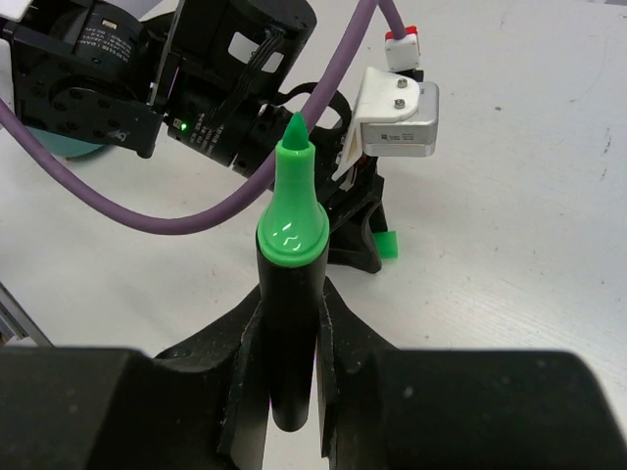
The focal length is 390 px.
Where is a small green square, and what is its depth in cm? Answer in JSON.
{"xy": [386, 240], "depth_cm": 35.6}
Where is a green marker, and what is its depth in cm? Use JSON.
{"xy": [292, 230], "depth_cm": 8.5}
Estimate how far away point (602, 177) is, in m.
0.351
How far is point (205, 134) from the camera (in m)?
0.251
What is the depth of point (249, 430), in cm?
7.6
